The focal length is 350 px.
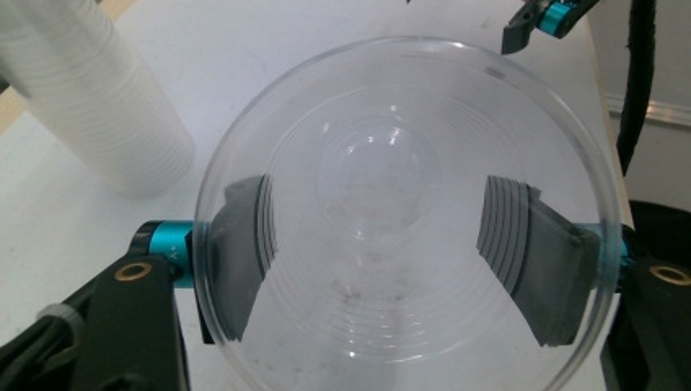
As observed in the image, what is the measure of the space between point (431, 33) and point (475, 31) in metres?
0.047

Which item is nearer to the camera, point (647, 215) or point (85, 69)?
point (85, 69)

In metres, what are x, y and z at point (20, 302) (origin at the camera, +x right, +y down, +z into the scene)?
(-0.205, 0.069, 0.222)

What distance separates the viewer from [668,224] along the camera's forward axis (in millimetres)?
328

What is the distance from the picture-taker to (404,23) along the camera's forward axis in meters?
0.382

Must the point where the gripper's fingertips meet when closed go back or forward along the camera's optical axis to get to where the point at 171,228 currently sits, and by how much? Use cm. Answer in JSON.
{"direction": "back", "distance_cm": 2.6}

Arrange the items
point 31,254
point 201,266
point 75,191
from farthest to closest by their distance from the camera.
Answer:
point 75,191 > point 31,254 > point 201,266

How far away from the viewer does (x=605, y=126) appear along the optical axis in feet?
0.968

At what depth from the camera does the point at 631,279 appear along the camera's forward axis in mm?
68

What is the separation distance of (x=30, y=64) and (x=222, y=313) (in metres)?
0.181

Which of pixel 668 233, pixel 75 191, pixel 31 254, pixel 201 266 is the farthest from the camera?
pixel 668 233

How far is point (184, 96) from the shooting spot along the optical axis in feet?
1.062

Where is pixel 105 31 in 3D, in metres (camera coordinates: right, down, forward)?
(-0.128, -0.087, 0.187)

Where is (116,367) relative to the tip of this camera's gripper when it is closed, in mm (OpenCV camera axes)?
(-42, 17, -64)

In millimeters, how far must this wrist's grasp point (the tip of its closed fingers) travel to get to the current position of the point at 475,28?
347

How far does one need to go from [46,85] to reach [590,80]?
0.417 m

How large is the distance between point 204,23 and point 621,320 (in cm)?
44.0

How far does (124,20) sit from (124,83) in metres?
0.267

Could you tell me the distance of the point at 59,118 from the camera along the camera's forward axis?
0.654ft

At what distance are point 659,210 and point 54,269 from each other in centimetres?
51.1

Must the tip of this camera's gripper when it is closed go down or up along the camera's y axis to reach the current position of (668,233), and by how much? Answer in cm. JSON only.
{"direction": "down", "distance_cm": 3.0}

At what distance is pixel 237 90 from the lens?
32.7 centimetres

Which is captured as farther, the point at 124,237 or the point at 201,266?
the point at 124,237

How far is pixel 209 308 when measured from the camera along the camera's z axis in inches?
3.37

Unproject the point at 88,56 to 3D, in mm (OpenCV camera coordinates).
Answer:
(-134, -73, 183)

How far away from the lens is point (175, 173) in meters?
0.266

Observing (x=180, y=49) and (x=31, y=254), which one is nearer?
(x=31, y=254)
